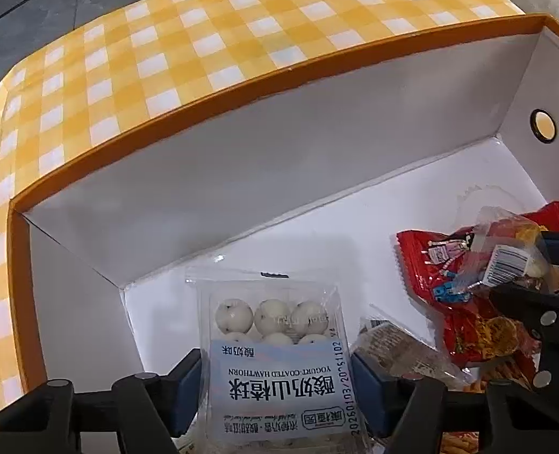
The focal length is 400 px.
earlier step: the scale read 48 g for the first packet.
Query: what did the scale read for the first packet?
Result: 48 g
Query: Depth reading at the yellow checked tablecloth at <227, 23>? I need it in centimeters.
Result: ~36.2 centimetres
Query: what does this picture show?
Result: a gripper reaching into a white-walled box with a clear bag of round, pale items and some other packaged things inside.
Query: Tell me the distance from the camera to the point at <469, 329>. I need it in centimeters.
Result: ~18.2 centimetres
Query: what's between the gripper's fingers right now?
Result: a clear bag of round, pale items
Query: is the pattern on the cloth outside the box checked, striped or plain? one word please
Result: checked
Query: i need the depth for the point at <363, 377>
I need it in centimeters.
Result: ~12.2 centimetres
